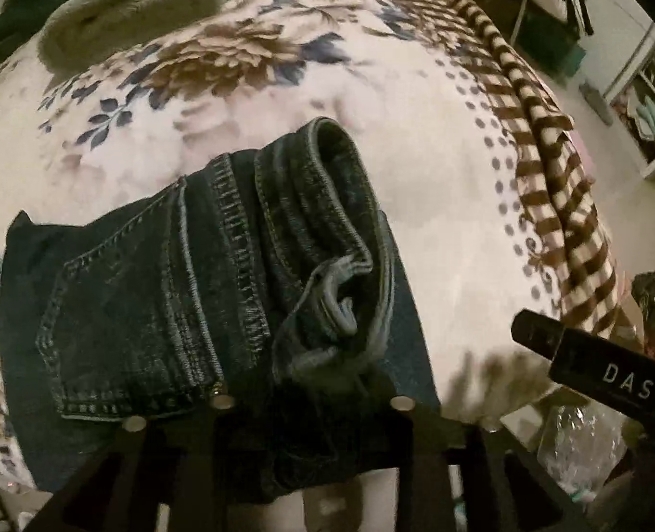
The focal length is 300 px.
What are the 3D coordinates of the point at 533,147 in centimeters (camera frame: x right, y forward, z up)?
(19.3, 20.5, 10.9)

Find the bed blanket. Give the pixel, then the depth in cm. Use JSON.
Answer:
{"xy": [428, 174], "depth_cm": 18.9}

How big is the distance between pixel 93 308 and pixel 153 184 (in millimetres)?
93

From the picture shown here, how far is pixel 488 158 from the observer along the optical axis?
0.645 ft

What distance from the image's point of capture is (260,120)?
0.186 m

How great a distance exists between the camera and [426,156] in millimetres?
191

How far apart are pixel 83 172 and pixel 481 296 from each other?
1.033 ft

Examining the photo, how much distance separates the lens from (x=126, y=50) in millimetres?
216

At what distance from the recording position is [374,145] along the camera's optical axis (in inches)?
7.41

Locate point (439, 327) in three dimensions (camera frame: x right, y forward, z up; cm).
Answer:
(6.7, 16.3, -3.6)

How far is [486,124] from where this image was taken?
0.203m

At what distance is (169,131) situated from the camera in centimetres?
18.0

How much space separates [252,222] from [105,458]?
0.357 feet

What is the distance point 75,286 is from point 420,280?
0.217 meters

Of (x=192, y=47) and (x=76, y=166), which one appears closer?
(x=76, y=166)

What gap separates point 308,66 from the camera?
0.666 feet
